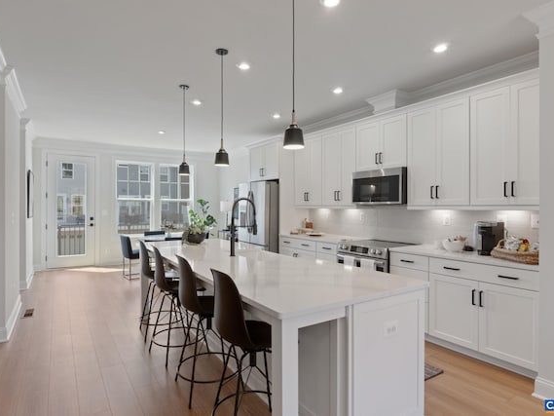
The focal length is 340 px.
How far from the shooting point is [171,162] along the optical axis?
323 inches

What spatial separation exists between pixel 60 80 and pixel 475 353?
16.2ft

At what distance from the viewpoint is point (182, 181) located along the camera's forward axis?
332 inches

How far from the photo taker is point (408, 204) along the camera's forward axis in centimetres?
390

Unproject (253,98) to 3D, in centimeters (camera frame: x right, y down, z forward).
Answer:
(-30, -138, 430)

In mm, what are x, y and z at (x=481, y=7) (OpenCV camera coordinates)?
(1407, -1383, 2386)

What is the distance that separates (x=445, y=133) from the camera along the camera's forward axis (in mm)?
3494

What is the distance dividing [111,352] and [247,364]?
1.40 m

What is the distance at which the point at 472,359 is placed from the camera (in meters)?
3.03

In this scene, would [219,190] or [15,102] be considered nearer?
[15,102]

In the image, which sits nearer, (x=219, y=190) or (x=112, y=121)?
(x=112, y=121)

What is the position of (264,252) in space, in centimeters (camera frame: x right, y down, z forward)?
(-12, 43, 327)

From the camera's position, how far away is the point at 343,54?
3069 mm

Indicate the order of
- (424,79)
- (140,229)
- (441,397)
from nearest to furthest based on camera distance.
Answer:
(441,397), (424,79), (140,229)

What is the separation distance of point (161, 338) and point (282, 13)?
3.15 m

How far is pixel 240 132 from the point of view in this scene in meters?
6.29

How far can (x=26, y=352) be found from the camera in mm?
3073

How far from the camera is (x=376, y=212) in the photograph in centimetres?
466

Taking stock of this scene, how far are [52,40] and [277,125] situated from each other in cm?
350

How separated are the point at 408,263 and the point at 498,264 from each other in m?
0.83

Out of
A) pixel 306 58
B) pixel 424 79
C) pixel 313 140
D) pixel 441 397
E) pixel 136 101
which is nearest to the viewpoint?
pixel 441 397

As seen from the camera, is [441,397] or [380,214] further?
[380,214]

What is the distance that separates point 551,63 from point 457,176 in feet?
3.95
